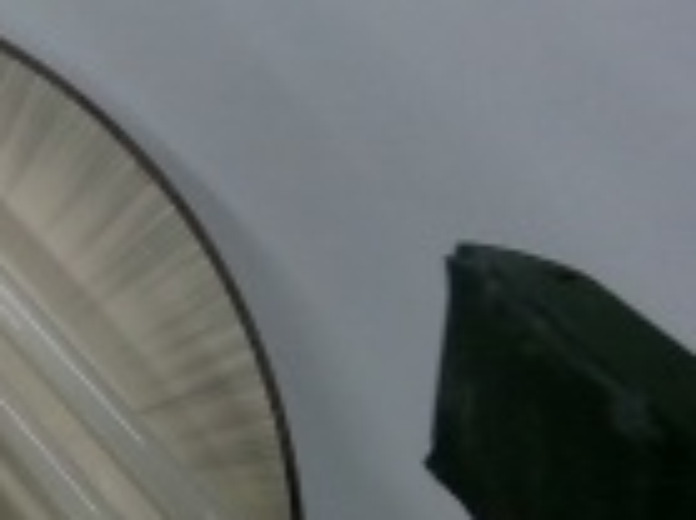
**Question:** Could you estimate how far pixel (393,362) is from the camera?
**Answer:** 20.0cm

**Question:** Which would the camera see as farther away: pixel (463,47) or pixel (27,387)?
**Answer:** pixel (463,47)

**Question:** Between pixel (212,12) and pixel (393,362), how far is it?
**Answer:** 7.2cm

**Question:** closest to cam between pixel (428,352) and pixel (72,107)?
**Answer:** pixel (72,107)

